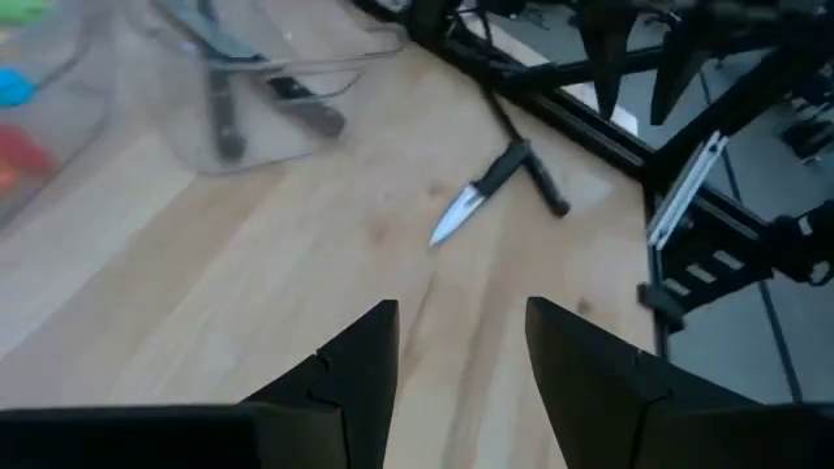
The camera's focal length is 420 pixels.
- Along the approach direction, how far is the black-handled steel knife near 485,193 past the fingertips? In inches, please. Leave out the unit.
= 12.1
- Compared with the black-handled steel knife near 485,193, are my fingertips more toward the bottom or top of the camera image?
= bottom
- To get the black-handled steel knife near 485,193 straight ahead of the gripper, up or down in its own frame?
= down
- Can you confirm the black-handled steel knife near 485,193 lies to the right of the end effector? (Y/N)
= Y
